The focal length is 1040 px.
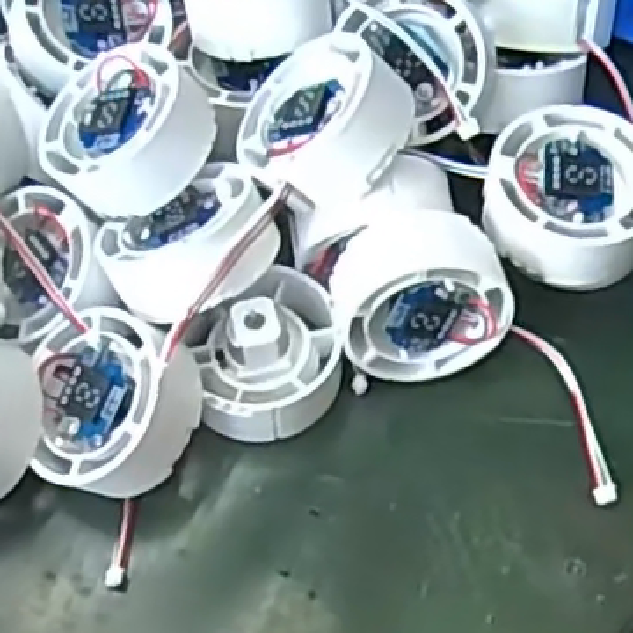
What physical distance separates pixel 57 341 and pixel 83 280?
2.1cm

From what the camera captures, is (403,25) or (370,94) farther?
(403,25)

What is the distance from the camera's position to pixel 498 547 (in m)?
0.319

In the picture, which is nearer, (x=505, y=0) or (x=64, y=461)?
(x=64, y=461)

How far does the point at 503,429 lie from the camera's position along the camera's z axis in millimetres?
341

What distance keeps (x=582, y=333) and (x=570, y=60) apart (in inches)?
3.93

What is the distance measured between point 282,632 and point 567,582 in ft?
0.278

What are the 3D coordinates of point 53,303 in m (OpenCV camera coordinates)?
(-0.082, -0.004, 0.326)

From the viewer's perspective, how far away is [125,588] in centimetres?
31.8

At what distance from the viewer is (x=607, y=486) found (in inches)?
12.73

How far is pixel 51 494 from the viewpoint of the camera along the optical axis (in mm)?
327

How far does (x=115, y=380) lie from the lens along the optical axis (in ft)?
1.034

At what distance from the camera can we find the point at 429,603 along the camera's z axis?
1.021 ft

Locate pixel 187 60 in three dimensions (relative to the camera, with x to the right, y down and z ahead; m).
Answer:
(-0.045, -0.090, 0.362)

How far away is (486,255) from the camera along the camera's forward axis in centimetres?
32.3

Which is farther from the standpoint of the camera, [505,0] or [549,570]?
[505,0]

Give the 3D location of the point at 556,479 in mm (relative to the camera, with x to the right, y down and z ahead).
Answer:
(75, 50, 329)

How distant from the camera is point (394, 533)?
1.057ft

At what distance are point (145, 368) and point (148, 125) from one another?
0.246ft

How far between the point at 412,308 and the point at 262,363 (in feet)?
0.167

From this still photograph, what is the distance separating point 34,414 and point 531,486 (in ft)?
0.508
